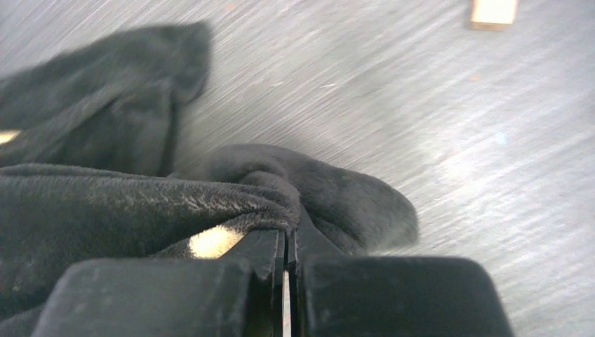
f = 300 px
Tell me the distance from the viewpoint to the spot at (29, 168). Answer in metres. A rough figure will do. 0.18 metres
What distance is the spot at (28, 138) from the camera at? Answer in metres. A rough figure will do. 0.30 metres
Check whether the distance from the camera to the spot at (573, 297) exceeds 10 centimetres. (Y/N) Y
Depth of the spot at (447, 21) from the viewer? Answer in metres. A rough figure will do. 0.25 metres
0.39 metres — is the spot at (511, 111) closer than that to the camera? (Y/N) Y
